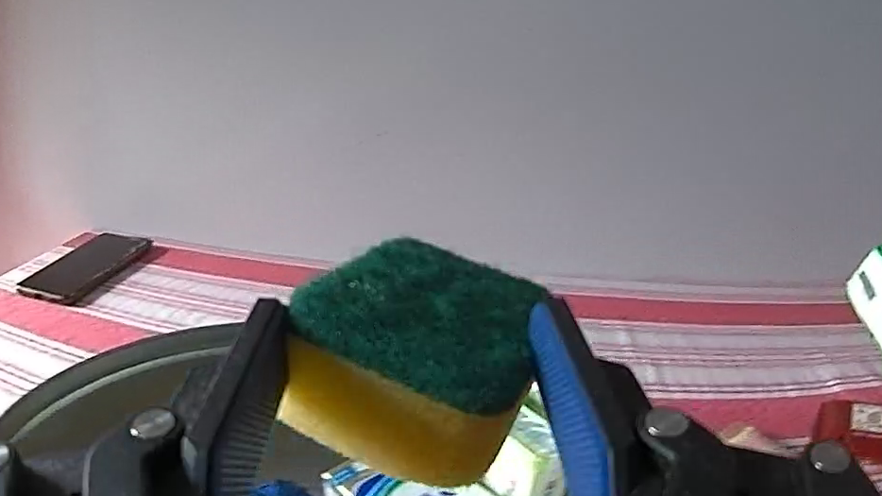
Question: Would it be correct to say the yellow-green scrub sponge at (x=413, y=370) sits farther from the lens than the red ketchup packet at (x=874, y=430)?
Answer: no

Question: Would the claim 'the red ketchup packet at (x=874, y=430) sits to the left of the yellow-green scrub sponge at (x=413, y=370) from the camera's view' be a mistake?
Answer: yes

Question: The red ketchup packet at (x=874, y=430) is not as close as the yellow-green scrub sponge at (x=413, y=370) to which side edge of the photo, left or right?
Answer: left

